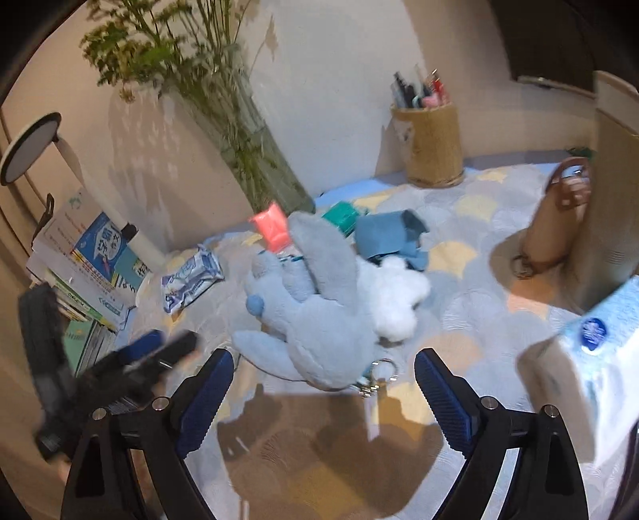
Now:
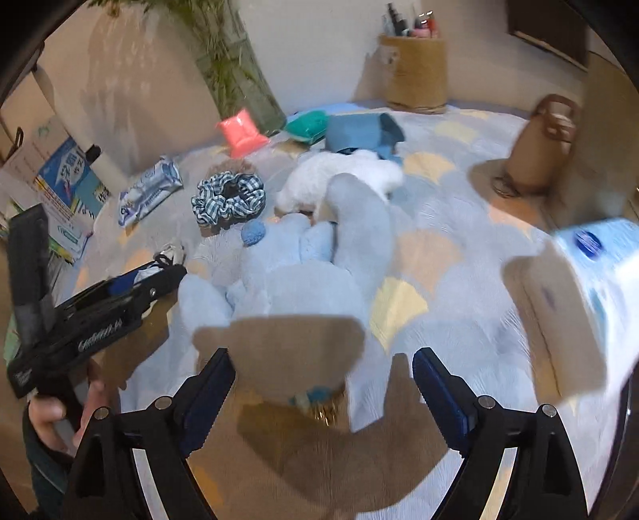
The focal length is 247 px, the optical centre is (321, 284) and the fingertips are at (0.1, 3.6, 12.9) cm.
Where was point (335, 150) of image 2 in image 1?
[366, 256]
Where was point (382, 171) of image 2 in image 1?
[410, 288]
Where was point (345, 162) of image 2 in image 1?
[377, 281]
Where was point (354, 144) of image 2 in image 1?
[382, 249]
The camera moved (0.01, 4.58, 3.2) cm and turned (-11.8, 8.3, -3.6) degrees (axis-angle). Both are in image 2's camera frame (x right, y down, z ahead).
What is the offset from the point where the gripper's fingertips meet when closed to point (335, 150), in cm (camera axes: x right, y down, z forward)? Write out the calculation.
Match in image 1: (366, 256)
Lens distortion: too large to triangulate
Depth by eye ≈ 19.3 cm
Right of the camera ≈ 1.3 cm
Down from the camera ≈ -11.7 cm
Offset = (right, down, depth) − fingertips = (1.3, -11.7, 19.3) − (0.1, 3.6, 12.9) = (1.2, -15.3, 6.4) cm
If I closed now, would that point be between the fingertips? no
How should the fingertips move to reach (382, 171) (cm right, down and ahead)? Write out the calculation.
Match in image 1: (410, 288)
Lens distortion: too large to triangulate
Depth by eye ≈ 16.1 cm
Right of the camera ≈ 4.5 cm
Down from the camera ≈ -8.1 cm
Offset = (right, down, depth) − fingertips = (4.5, -8.1, 16.1) − (0.1, 3.6, 12.9) = (4.4, -11.7, 3.2) cm
If I closed now, would that point be between the fingertips? no
